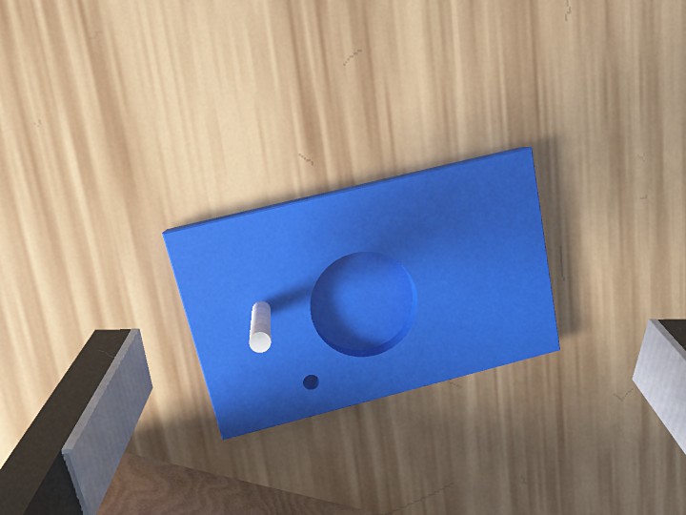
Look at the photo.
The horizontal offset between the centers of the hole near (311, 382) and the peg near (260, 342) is 1.1 inches.
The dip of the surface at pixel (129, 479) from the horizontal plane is 90°.
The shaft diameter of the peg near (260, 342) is 0.2 inches.
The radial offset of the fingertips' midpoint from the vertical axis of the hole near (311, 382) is 1.2 inches.
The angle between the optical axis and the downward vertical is 13°.
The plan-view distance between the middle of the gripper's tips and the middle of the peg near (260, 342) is 1.2 inches.
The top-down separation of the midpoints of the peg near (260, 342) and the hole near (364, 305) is 1.2 inches.
